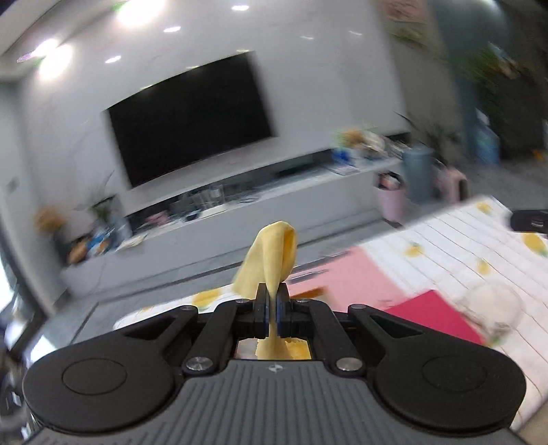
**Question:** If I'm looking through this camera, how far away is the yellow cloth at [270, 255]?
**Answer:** About 13cm.

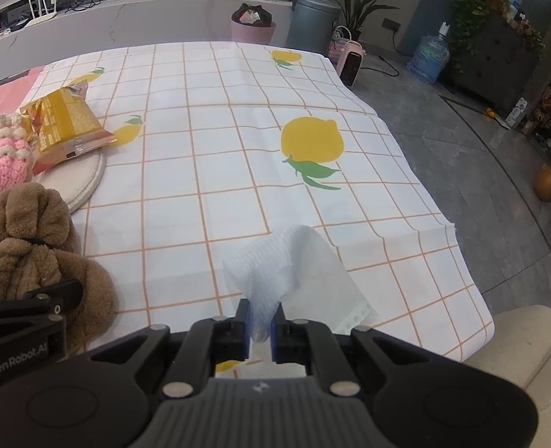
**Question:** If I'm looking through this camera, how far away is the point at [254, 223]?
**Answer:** About 22cm.

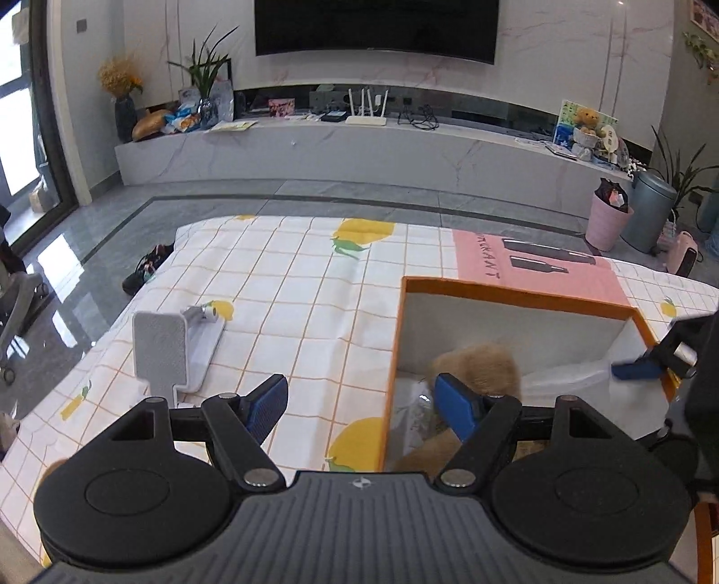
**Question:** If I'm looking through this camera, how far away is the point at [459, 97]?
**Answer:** About 142cm.

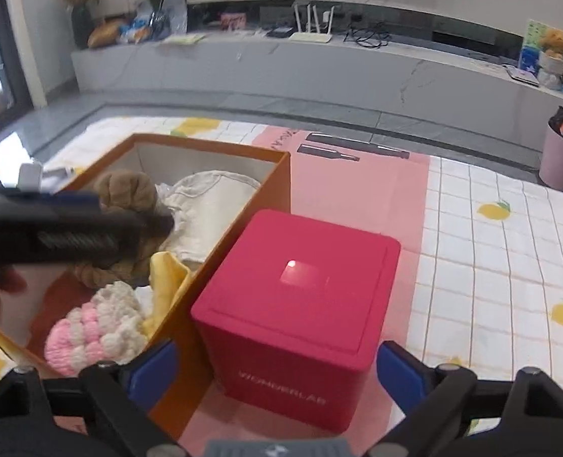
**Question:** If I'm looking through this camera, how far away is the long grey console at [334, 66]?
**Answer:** About 158cm.

